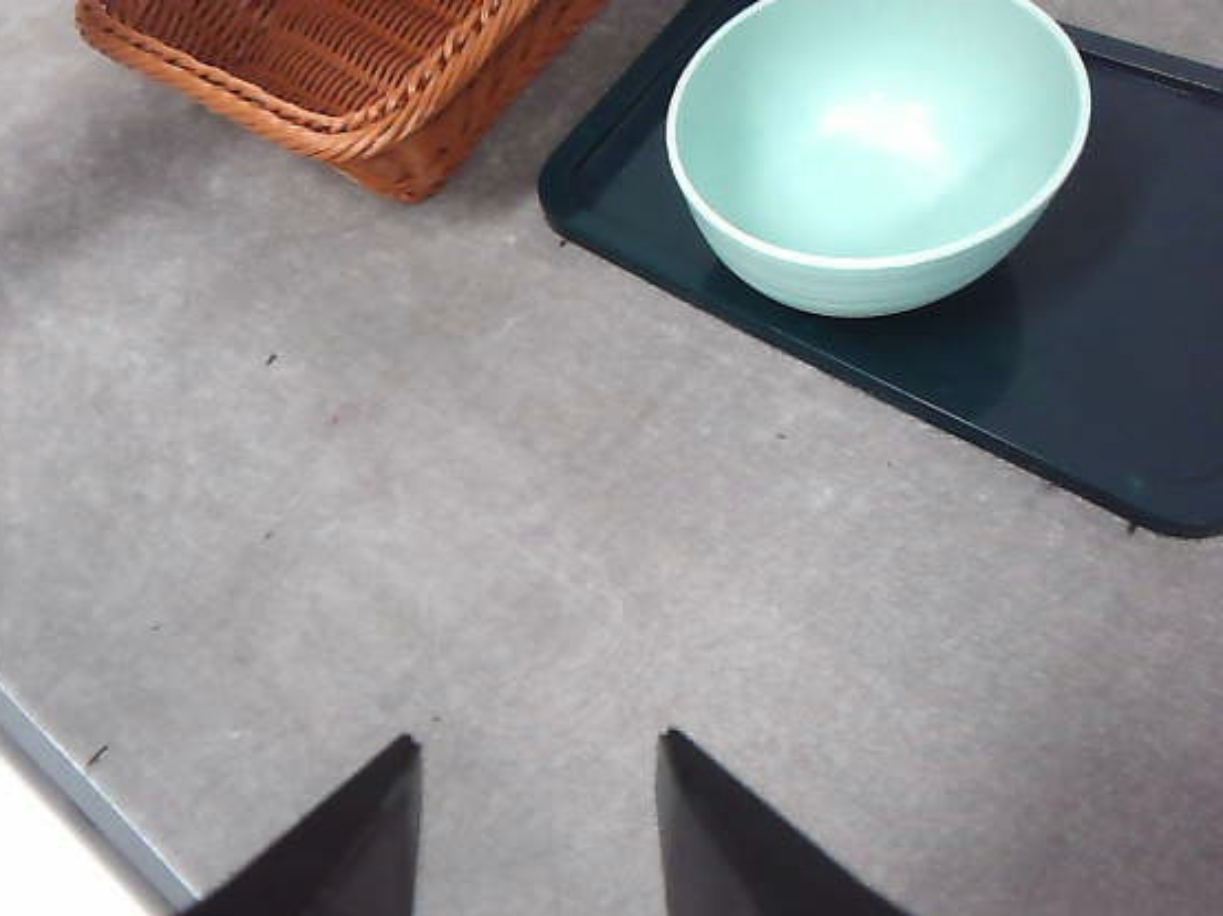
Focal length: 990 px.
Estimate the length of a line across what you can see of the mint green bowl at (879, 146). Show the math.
Physical size ≈ 11.4 cm
Edge pixels: (670, 158), (1078, 158)
Size in the image = 1078 - 670 = 408 px
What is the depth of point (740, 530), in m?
0.315
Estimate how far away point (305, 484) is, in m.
0.361
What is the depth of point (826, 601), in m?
0.299
